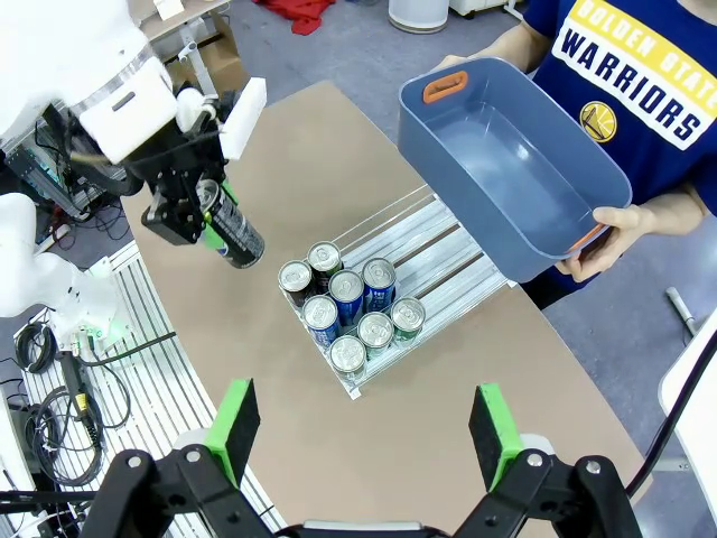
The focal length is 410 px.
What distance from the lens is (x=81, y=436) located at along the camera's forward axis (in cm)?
75.8

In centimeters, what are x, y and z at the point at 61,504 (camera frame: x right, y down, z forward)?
(-73.4, 55.9, 68.9)

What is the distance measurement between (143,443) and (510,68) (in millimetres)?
1001

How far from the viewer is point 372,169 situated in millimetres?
839

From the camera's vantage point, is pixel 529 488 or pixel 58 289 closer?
pixel 529 488

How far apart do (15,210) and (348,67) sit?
2059 millimetres

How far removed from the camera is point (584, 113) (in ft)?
1.74

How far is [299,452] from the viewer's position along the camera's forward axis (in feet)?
2.10

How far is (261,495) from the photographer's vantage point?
0.72m

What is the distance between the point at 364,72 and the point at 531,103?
1905 mm

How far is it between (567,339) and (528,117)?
1.39m

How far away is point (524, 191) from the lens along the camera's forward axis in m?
0.53

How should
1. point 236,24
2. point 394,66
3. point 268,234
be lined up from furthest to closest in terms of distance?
point 236,24 → point 394,66 → point 268,234

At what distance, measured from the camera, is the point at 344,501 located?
60.7cm

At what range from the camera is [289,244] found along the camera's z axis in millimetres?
780

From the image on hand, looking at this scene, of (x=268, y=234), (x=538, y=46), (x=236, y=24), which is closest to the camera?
(x=538, y=46)

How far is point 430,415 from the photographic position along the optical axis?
2.152 ft

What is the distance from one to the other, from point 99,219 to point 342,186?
1685 millimetres

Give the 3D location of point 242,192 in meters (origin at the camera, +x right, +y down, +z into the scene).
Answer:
(-0.246, -0.186, 0.829)

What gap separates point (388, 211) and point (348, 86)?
1.61 meters

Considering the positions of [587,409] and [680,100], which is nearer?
[680,100]

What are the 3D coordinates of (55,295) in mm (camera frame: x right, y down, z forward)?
(-622, 34, 669)

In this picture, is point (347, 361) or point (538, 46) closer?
point (347, 361)
